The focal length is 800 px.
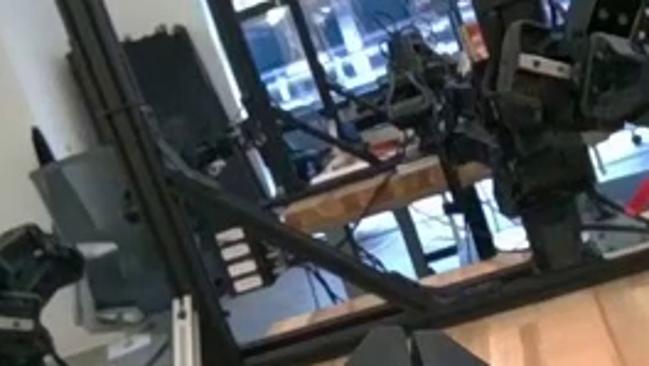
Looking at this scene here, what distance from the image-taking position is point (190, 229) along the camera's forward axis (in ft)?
2.655

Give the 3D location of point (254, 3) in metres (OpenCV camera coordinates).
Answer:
(-0.296, -0.762, 3.489)

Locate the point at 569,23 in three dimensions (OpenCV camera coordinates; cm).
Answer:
(18.3, -11.9, 60.2)

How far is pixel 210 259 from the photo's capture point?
2.807 ft

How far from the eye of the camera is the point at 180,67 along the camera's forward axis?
13.385 feet

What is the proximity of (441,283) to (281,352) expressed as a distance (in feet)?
0.605

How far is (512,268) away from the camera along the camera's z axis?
0.816m

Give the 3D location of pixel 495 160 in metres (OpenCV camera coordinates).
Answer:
(0.159, -0.020, 0.746)

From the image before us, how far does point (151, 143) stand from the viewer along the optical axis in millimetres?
798

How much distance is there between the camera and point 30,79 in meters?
4.157

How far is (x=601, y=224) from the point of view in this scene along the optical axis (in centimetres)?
75.8

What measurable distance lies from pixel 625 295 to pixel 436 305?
17.8cm

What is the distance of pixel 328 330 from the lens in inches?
32.91

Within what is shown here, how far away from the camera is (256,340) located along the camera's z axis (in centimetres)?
89.6

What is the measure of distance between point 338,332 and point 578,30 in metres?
0.386
